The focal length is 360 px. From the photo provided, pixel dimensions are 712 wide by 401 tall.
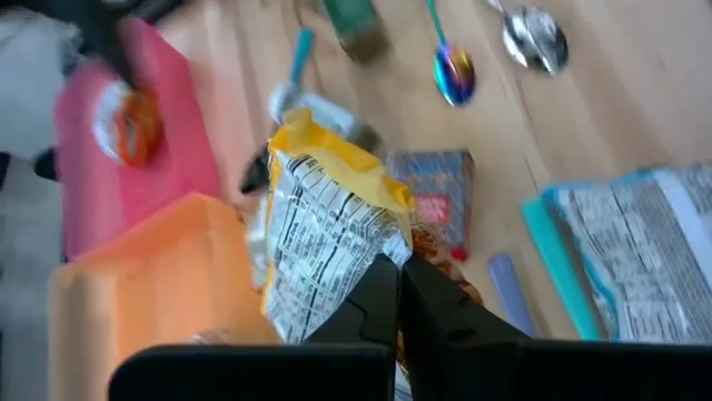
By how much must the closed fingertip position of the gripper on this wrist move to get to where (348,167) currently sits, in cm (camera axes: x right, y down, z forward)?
(-1.3, -3.0, 0.5)

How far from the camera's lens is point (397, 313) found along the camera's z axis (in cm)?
7.4

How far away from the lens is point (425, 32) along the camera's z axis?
350 millimetres

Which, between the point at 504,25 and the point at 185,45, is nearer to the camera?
the point at 504,25

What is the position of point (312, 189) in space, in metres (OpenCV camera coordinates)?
(-0.015, -0.004, 0.116)

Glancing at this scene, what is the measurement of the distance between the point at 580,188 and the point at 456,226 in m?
0.085

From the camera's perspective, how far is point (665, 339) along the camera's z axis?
19.9 cm

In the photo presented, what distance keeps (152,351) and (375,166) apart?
0.294ft

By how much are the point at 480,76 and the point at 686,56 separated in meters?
0.143

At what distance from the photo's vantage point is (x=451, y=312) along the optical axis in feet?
0.223

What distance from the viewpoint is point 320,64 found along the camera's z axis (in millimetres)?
396

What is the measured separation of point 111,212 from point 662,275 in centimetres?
58.3

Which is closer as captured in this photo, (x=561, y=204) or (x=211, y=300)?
(x=561, y=204)

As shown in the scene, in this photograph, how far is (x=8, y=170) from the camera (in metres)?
2.473

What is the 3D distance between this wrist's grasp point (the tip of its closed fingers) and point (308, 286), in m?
0.030

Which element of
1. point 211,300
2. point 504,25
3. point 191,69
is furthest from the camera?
point 191,69

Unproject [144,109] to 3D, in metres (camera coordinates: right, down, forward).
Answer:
(-0.276, -0.120, 0.458)

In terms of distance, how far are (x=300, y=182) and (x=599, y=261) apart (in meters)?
0.206

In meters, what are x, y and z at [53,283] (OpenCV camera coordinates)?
(-0.359, 0.094, 0.419)

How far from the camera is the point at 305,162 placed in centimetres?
11.8

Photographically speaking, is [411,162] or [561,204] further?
[411,162]

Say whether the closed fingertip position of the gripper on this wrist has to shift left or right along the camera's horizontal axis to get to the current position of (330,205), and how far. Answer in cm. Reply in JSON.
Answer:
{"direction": "left", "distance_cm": 1.9}

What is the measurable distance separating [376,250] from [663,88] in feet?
0.933

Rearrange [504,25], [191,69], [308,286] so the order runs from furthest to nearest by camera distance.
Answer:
[191,69] > [504,25] > [308,286]

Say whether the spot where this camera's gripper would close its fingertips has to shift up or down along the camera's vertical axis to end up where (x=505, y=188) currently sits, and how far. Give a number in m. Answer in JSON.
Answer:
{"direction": "up", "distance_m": 0.031}

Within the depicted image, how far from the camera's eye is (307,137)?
4.79 inches

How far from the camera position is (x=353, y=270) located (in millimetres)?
109
